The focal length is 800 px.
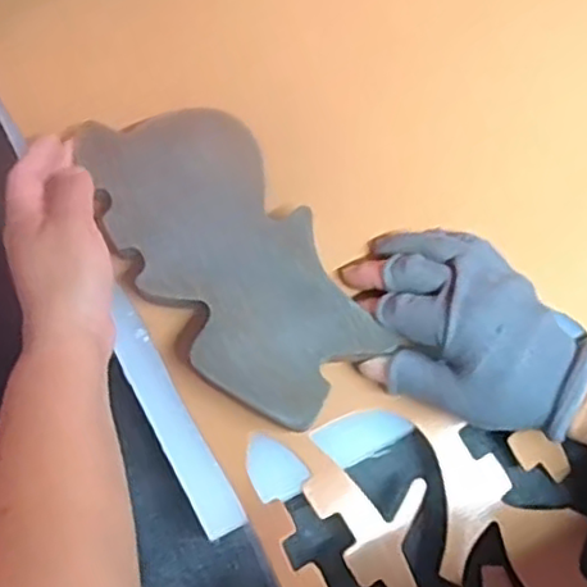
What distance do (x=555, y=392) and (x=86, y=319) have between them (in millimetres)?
235

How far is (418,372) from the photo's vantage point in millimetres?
422

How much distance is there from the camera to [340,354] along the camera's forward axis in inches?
16.86

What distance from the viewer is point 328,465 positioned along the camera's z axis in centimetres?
43.5

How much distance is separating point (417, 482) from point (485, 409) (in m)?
0.060

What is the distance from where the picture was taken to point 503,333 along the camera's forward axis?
1.312ft

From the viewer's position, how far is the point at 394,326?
0.428m

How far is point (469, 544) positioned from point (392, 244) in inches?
6.78

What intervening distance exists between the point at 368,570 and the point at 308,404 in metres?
0.097

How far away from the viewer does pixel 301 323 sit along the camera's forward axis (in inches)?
16.98

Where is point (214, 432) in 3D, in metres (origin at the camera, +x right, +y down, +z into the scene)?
(-0.044, 0.078, 0.441)

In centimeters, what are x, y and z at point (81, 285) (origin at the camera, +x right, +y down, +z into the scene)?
(-10.6, -0.4, 39.6)

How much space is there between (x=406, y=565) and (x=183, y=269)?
20.2 centimetres

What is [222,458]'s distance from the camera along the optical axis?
435mm

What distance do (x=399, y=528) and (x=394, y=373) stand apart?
0.085 meters

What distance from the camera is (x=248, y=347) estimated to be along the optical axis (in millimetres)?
427

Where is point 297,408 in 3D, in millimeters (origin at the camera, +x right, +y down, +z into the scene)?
(2, 61, 418)

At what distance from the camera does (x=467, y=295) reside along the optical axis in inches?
16.12
